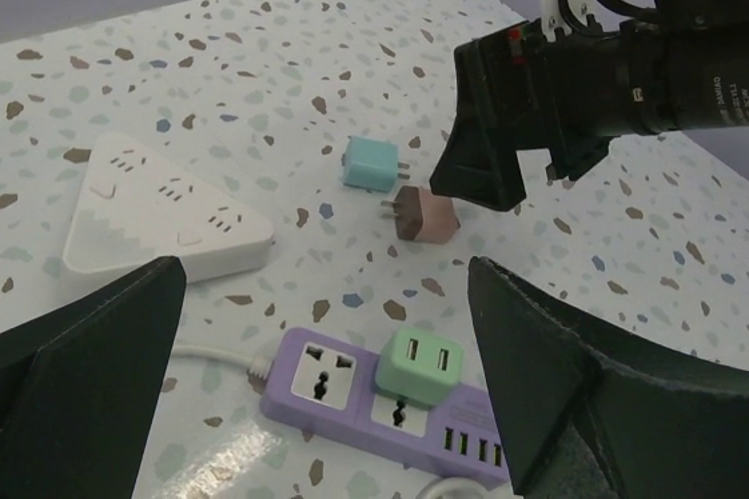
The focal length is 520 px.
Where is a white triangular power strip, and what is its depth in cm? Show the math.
Position in the image: (144, 211)
Edges: (77, 201), (267, 255)
Size in the image = √((267 - 77)² + (255 - 201)²) = 198 px
Physical size ≈ 12.7 cm
Distance = focal length · physical size / size in the image = 520 · 12.7 / 198 = 33.4 cm
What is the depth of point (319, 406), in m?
0.299
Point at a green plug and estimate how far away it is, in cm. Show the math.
Position in the image: (419, 366)
Edges: (381, 355), (459, 379)
Size in the image = √((459 - 381)² + (379 - 355)²) = 82 px
Physical size ≈ 4.4 cm
Distance = focal length · physical size / size in the image = 520 · 4.4 / 82 = 27.9 cm
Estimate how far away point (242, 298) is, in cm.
36.1
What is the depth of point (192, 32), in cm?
52.9
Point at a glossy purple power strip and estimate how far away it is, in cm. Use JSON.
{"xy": [461, 444], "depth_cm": 30.5}
